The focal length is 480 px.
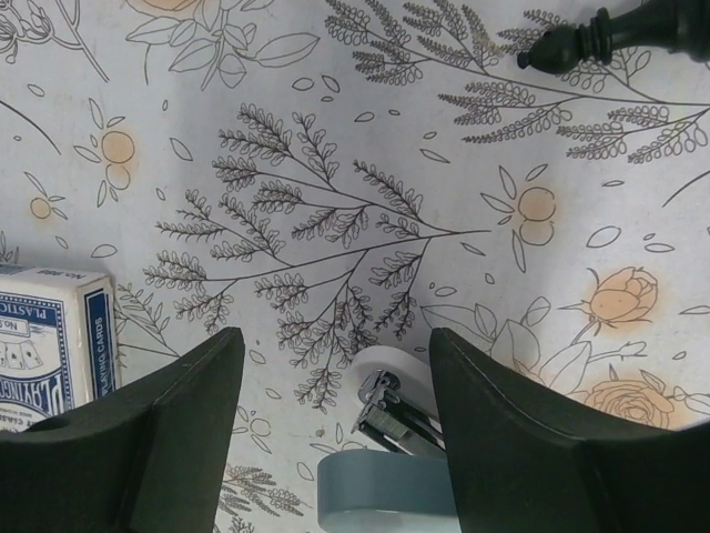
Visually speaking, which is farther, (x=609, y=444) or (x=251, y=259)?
(x=251, y=259)

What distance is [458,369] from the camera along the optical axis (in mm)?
112

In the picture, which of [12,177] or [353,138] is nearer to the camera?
[353,138]

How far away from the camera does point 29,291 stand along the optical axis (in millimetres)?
162

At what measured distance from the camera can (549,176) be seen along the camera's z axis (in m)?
0.139

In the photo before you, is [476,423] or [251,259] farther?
[251,259]

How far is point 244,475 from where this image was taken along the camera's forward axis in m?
0.188

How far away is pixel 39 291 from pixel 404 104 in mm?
137

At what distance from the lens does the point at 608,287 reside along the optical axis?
0.143 metres

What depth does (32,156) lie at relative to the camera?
0.170m

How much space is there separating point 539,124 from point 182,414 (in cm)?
11.8

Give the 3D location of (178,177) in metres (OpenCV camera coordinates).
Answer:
(-0.060, -0.030, 0.161)

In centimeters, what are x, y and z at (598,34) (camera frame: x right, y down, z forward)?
(6.0, -5.7, 11.8)

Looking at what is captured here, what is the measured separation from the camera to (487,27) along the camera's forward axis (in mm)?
132

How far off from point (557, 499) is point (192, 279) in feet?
0.457

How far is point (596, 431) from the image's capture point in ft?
0.217

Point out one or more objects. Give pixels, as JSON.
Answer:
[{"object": "stapler", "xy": [383, 490]}]

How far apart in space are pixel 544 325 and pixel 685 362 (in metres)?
0.042
